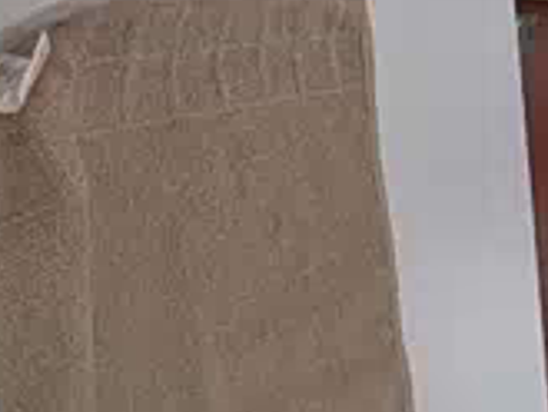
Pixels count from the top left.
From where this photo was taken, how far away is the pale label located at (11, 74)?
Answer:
The depth is 0.251 m.
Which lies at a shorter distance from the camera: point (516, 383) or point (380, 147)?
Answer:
Point (380, 147) is closer.
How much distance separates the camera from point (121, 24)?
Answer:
Looks like 0.290 m.
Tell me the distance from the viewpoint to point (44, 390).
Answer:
About 0.269 m from the camera.
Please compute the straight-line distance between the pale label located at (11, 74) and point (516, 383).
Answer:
Somewhere around 0.449 m.
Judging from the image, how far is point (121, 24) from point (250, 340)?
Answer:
Straight line: 0.162 m.
